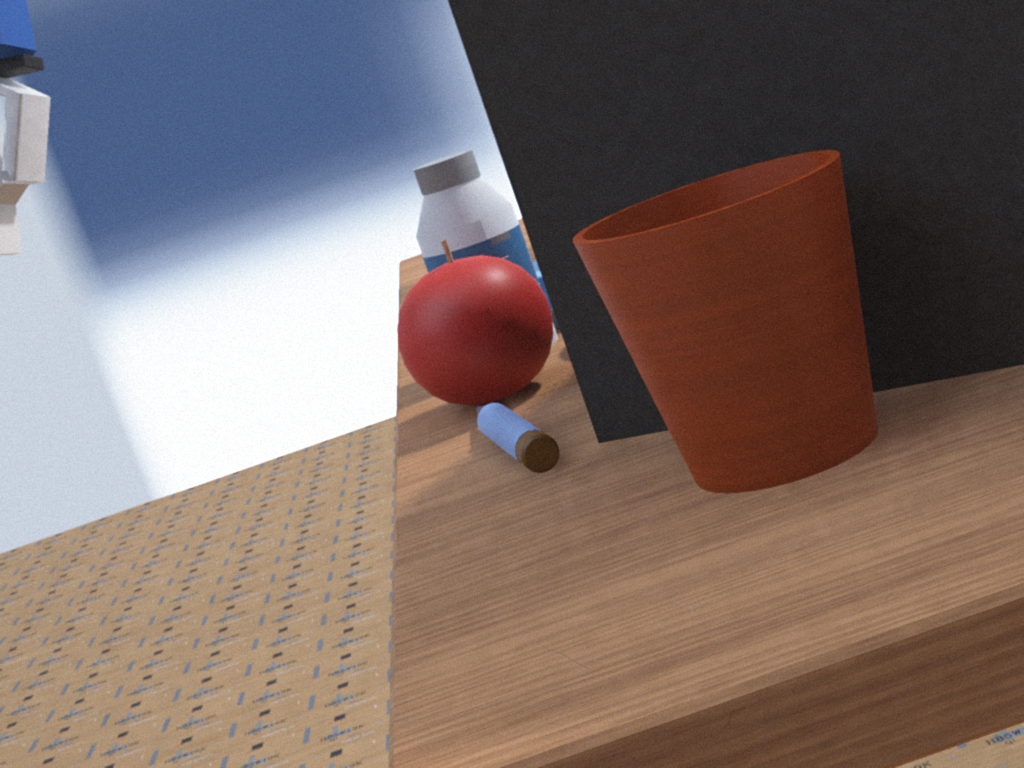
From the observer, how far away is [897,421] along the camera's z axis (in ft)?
1.552

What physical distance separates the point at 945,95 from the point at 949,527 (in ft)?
0.492

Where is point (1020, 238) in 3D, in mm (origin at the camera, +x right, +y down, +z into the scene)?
(150, -43, 473)

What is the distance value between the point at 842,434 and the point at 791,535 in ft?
0.171

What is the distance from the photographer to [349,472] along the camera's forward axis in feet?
15.520

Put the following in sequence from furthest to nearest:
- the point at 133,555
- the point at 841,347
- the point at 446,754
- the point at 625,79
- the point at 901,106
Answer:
the point at 133,555
the point at 625,79
the point at 901,106
the point at 841,347
the point at 446,754

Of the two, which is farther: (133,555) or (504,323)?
(133,555)

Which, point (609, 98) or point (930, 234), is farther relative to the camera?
point (609, 98)

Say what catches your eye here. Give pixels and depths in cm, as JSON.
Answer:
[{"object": "cup", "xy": [744, 319], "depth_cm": 43.4}]

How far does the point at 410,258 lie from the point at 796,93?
2.950ft

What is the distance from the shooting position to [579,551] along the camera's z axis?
45.6 centimetres

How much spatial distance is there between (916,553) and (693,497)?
4.15 inches

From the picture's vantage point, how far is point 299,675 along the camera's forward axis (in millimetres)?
3145

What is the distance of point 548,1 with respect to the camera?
51.7cm

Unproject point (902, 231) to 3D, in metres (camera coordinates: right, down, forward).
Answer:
(0.119, -0.047, 0.488)

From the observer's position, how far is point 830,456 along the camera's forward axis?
45.1 cm

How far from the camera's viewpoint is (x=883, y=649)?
0.335 meters

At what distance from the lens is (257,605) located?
146.19 inches
